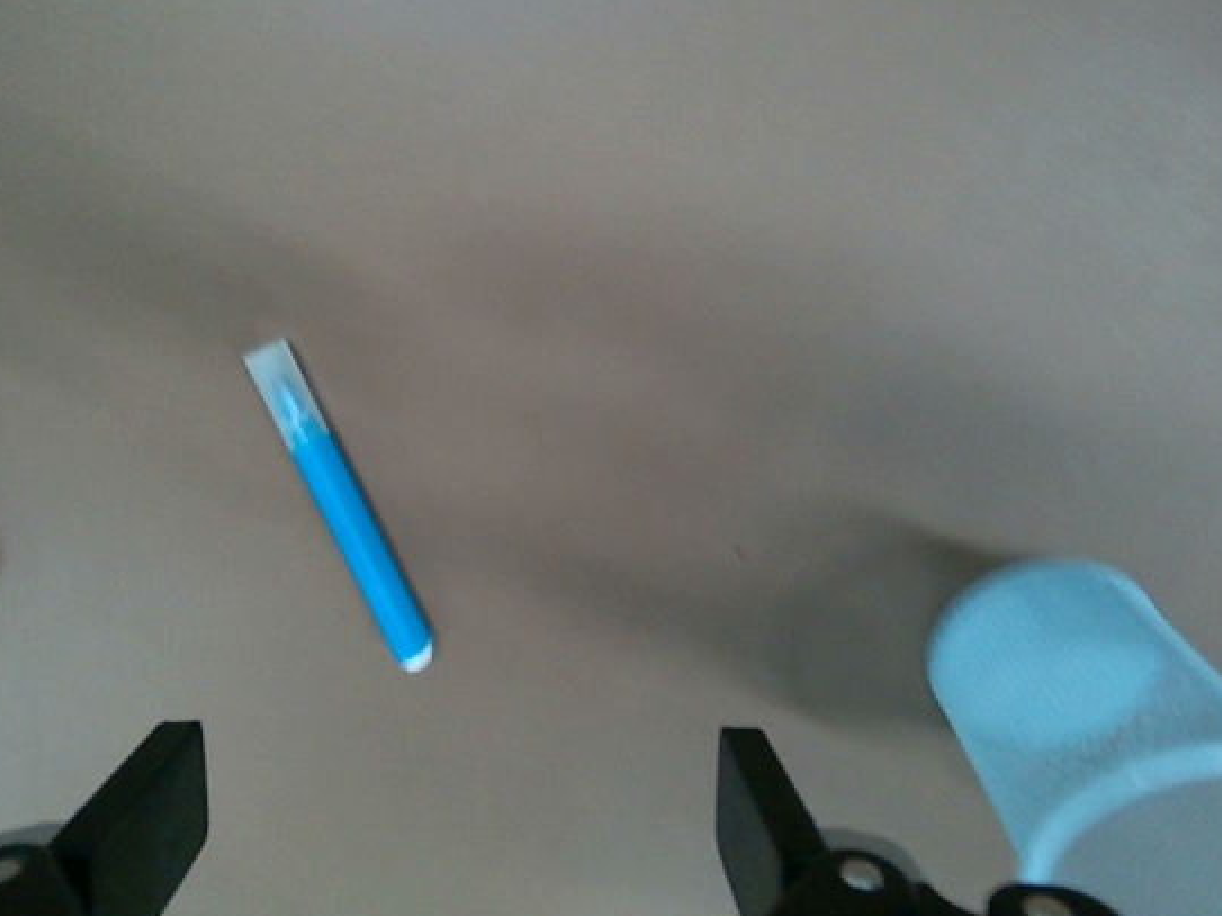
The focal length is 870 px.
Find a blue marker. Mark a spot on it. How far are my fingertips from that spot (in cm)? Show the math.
Where the fingertips would meet: pixel (472, 748), depth ~ 16.4 cm
Blue marker: pixel (277, 372), depth ~ 29.5 cm
Ahead = object depth - fingertip depth = 29.5 - 16.4 = 13.1 cm
Right of the fingertips ~ -7.4 cm
Down from the fingertips ~ -8.0 cm
Total distance = sqrt(ahead**2 + right**2 + down**2) = sqrt(13.1**2 + (-7.4)**2 + (-8.0)**2) = 17.0 cm
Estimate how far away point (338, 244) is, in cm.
27.8
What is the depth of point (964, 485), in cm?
29.5
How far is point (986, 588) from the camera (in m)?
0.31
